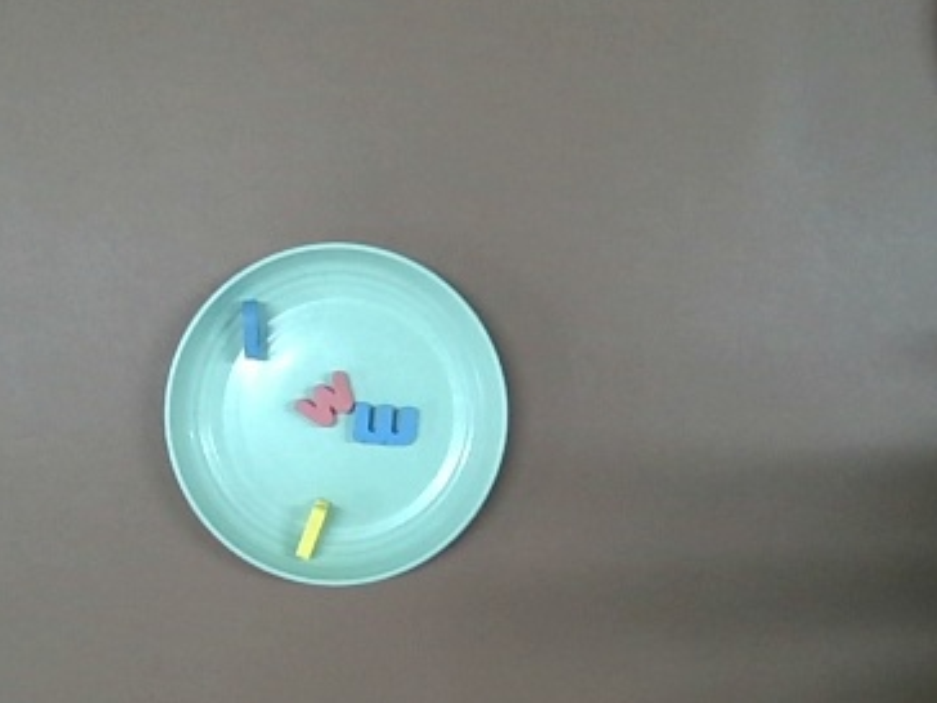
1. Planning a pinch grasp: is the green plate narrower than the 30 centimeters finger gap? Answer yes or no.
Yes.
